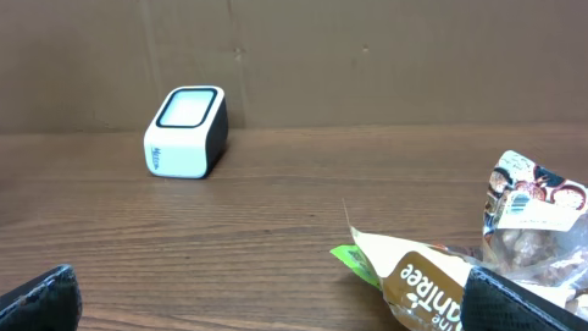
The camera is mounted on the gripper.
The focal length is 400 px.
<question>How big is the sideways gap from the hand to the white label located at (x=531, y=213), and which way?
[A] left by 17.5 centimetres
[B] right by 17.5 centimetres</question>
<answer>B</answer>
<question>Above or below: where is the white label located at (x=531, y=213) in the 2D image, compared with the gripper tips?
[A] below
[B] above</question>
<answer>B</answer>
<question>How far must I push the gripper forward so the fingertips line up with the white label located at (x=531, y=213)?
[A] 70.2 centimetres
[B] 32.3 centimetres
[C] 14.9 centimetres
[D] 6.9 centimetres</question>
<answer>C</answer>
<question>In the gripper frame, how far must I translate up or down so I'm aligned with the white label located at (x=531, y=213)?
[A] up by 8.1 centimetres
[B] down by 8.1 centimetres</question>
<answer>B</answer>
